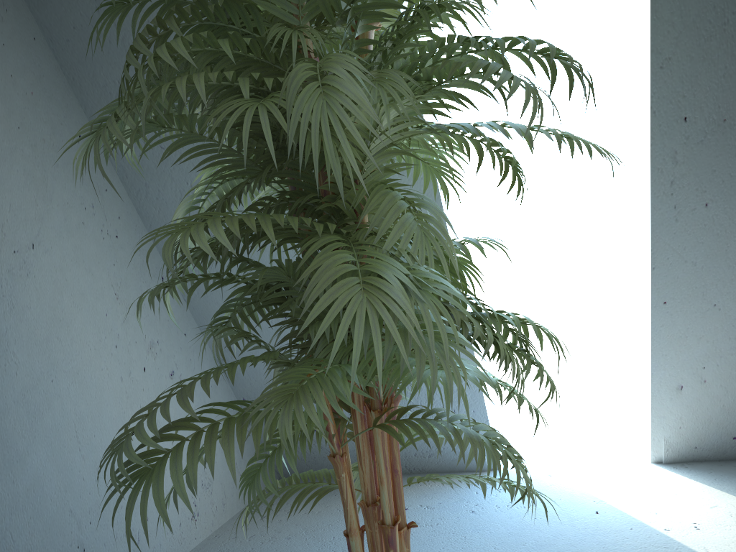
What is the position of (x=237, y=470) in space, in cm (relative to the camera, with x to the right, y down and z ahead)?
(-59, 88, 287)

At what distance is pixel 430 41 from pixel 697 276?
1565 millimetres

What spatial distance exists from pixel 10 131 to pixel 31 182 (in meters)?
0.15

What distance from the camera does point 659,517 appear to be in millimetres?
2225

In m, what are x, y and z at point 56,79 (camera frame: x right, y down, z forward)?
(-1.00, -0.63, 2.04)

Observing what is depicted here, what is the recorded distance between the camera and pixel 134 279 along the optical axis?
7.56 ft

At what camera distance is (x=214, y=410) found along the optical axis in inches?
38.9

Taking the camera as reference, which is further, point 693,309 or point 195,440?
point 693,309

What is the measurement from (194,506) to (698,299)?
204 centimetres

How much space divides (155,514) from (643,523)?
5.59ft

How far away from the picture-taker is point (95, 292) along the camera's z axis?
210 cm

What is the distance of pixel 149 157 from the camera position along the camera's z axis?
7.29ft

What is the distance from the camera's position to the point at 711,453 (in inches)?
108

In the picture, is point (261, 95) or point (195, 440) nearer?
point (195, 440)

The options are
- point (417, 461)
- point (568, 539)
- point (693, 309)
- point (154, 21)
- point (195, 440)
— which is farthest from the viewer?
point (417, 461)

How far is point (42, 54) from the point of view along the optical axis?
199 cm

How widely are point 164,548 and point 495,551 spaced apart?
1.17 m

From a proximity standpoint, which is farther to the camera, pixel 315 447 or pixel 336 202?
pixel 315 447

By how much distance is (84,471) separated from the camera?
1950 mm

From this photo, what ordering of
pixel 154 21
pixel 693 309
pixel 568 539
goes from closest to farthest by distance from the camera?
pixel 154 21, pixel 568 539, pixel 693 309

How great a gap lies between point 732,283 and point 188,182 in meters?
1.93

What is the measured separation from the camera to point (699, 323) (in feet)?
7.64

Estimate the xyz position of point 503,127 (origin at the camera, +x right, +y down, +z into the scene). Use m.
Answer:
(0.25, -0.28, 1.20)
